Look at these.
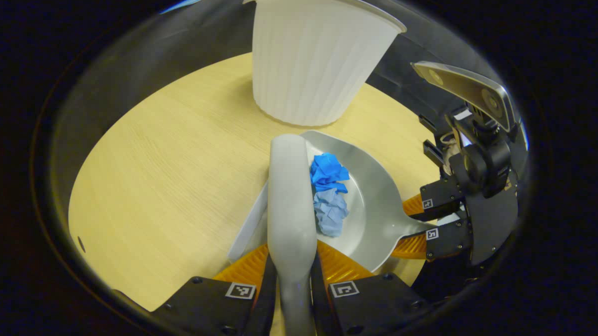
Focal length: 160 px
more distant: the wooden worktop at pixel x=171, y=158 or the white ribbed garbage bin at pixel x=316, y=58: wooden worktop
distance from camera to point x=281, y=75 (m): 0.194
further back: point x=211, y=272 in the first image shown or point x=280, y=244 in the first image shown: point x=211, y=272 in the first image shown
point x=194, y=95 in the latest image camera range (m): 0.298
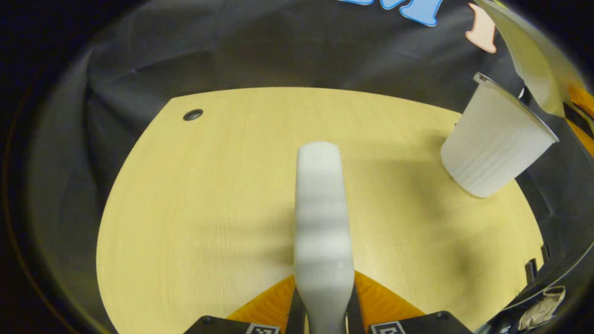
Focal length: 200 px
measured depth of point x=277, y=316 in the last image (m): 0.075
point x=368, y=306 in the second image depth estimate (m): 0.077
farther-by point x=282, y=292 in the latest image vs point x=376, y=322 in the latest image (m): 0.041
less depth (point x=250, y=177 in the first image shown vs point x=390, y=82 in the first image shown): point x=250, y=177 in the first image shown
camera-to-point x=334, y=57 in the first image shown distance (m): 0.149
